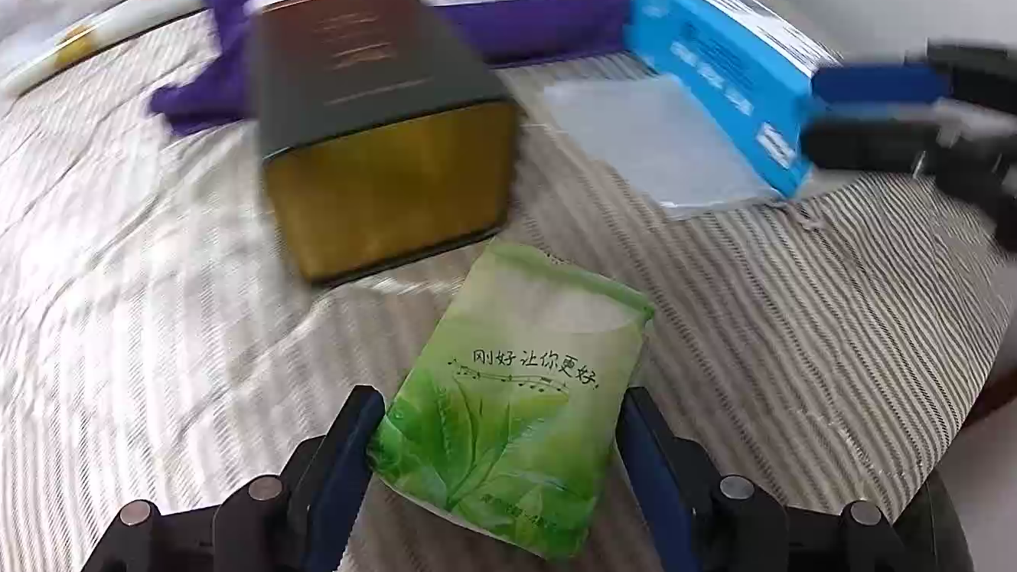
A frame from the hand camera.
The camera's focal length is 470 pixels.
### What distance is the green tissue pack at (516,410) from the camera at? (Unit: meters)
0.110m

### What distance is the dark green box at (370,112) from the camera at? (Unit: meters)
0.130m

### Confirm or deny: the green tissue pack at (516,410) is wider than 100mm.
no

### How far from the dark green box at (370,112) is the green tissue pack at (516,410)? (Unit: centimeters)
9.4cm

